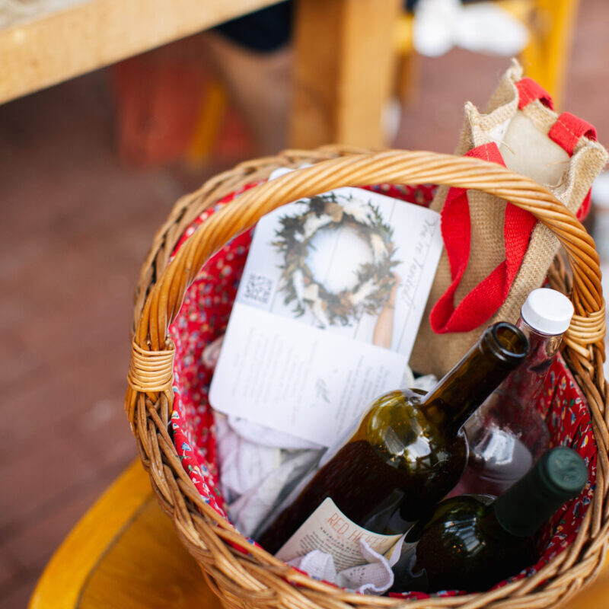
more remote of the green glass wine bottle at pixel column 394, row 461 and the paper tag in basket at pixel column 326, row 311 = paper tag in basket
the basket handle at pixel column 365, row 176 z distance from camera (cm) = 66.4
range the paper tag in basket at pixel column 326, row 311 to the white bottle cap at pixel column 547, row 311 (cm) = 20.1
spatial distance the green glass wine bottle at pixel column 394, row 461 to the basket handle at pixel column 365, row 176 (cm) = 19.0
the white bottle cap distance from lens (cm) = 66.5
farther from camera (point column 293, row 343 vs point column 371, row 511) = point column 293, row 343
point column 270, row 475 camera depth (cm) = 79.0
